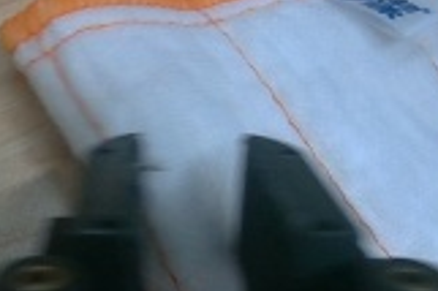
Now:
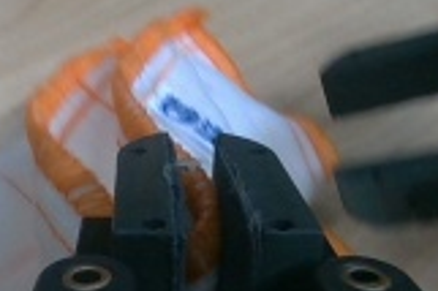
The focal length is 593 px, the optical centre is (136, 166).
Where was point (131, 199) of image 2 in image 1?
on the gripper
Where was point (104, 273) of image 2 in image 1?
on the gripper
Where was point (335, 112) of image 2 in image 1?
moved
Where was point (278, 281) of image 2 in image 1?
on the gripper
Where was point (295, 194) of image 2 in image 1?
on the gripper
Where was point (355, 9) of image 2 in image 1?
out of view
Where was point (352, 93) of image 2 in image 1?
moved
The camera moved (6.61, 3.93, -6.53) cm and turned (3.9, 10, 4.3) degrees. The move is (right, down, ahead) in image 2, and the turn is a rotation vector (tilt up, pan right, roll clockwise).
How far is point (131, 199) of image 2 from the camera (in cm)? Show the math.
Match in image 1: it moves with the camera, so can't triangulate
Estimated depth ~ 8.6 cm
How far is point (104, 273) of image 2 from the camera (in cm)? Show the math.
Match in image 1: it moves with the camera, so can't triangulate
Estimated depth ~ 7.3 cm
